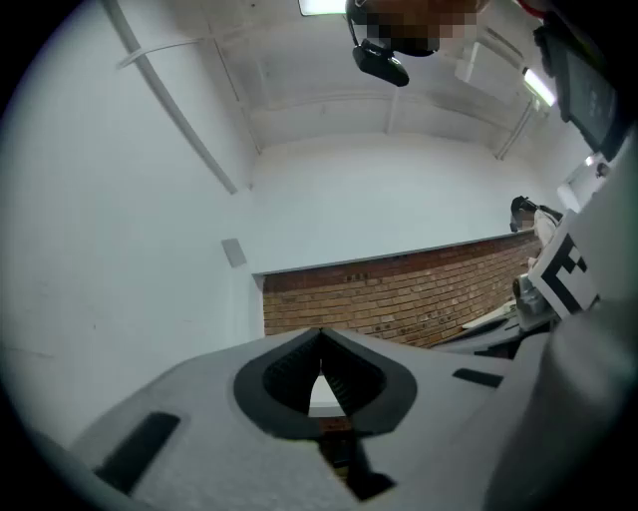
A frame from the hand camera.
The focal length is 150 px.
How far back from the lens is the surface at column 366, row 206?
121 centimetres
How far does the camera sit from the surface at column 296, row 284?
121 centimetres
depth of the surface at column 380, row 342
8 centimetres
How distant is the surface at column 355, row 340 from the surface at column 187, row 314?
93 centimetres
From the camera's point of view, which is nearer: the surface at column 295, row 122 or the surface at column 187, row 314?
the surface at column 187, row 314
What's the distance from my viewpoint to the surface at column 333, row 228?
117 centimetres
